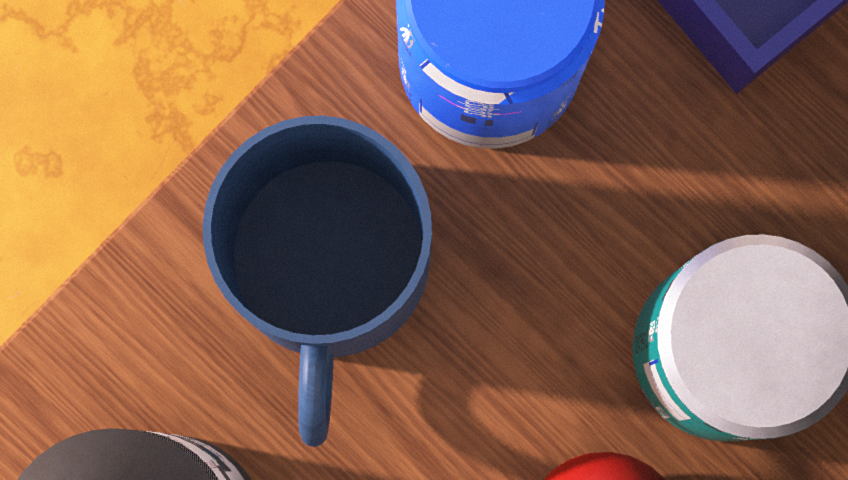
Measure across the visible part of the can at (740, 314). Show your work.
True size ≈ 7.4 cm
Endpoints: (740, 236), (740, 440)
Size in the image = 440 - 236 = 204 px
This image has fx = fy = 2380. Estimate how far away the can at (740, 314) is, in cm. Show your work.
Distance = focal length × true size / size in the image = 2380 × 7.4 / 204 = 86.3 cm
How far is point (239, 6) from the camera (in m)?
1.75
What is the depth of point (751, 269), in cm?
85.9
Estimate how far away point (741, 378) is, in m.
0.85
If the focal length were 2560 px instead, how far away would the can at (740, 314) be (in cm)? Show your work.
Distance = focal length × true size / size in the image = 2560 × 7.4 / 204 = 92.9 cm
